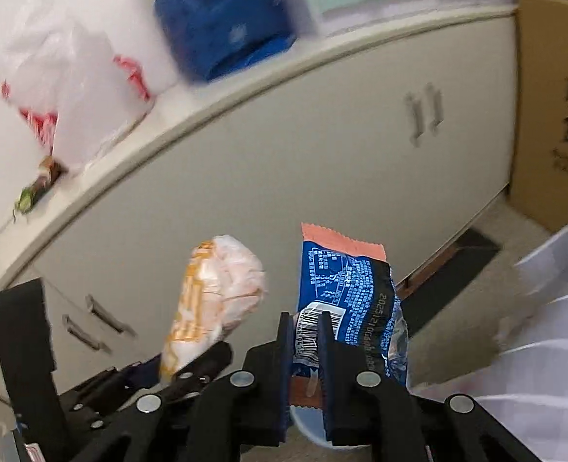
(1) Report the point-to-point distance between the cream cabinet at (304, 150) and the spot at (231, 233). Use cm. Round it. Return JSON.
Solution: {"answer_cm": 20}
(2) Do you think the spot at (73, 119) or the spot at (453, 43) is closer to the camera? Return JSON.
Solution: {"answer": "spot at (73, 119)"}
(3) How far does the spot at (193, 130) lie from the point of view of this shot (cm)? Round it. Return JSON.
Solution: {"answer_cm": 42}
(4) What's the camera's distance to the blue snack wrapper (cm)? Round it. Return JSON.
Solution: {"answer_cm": 13}
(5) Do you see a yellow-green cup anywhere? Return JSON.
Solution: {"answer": false}
